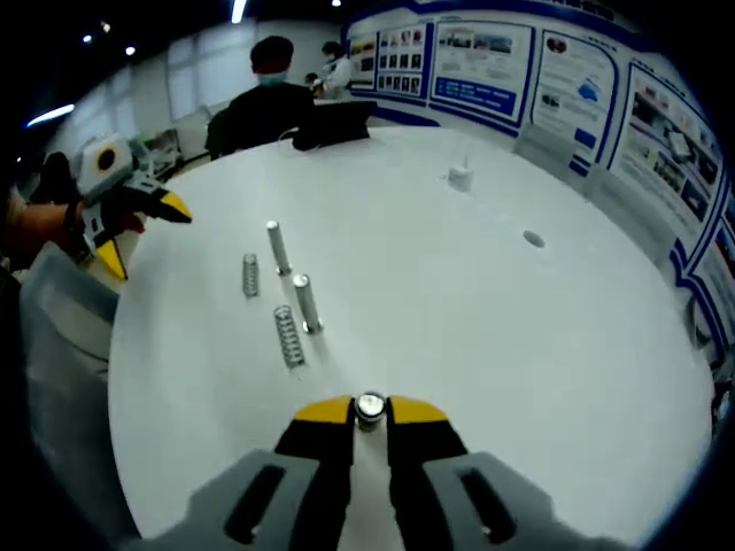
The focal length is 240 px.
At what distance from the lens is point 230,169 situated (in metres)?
0.461

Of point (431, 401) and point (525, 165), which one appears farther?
point (525, 165)

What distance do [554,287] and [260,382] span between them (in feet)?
1.088

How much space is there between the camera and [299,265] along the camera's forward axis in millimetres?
244

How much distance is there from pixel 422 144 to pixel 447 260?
520mm

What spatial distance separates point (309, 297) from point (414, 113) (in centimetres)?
320.1

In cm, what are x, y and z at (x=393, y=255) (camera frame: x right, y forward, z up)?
(2.4, 26.1, 3.1)

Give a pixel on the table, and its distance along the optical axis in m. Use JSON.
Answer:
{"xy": [391, 253], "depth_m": 0.263}

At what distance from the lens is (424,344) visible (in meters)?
0.189

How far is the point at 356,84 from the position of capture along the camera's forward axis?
3103 millimetres

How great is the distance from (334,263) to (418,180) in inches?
10.25

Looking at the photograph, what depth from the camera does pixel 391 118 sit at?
2.874 metres

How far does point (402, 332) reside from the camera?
0.645 feet

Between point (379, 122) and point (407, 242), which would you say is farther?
point (379, 122)

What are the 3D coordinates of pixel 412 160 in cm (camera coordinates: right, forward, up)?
(9.3, 49.1, 28.1)

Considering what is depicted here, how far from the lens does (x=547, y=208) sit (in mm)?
403

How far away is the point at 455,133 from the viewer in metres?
0.802

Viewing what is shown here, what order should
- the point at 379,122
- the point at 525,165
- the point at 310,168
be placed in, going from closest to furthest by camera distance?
the point at 310,168
the point at 525,165
the point at 379,122
